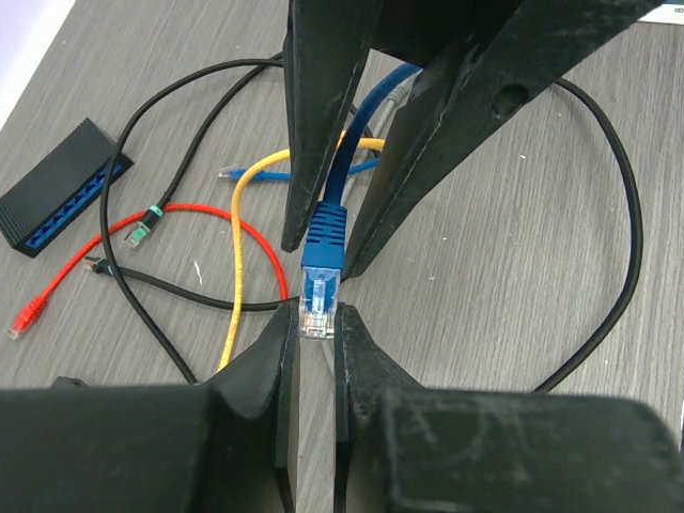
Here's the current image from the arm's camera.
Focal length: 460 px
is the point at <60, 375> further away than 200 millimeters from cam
yes
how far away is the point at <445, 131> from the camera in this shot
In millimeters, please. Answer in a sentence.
Looking through the camera, the point at <445, 131> is about 121 millimeters away.
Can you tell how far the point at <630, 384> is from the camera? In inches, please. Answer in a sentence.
The estimated depth of the point at <630, 384> from the camera is 12.3 inches.
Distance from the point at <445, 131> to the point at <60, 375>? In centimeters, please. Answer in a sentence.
Measured point to point, the point at <60, 375> and the point at <445, 131> are 41.9 centimeters apart.
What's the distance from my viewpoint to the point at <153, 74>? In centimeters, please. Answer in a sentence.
From the lens, the point at <153, 74> is about 50.8 centimeters away.
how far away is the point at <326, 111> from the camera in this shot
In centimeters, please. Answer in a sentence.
The range from the camera to the point at <326, 111> is 12.0 centimeters.
